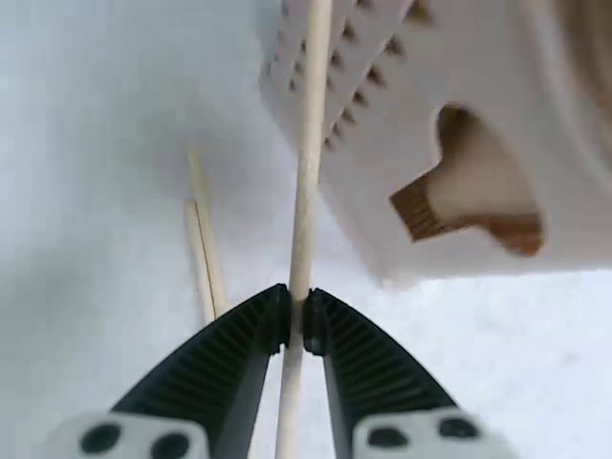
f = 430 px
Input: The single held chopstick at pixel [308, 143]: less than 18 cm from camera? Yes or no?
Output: Yes
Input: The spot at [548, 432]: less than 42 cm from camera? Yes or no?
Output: Yes
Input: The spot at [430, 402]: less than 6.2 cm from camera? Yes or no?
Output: No
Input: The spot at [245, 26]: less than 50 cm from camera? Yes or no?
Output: Yes
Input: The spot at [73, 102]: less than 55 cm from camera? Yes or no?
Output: Yes
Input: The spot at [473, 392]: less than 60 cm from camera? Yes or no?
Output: Yes
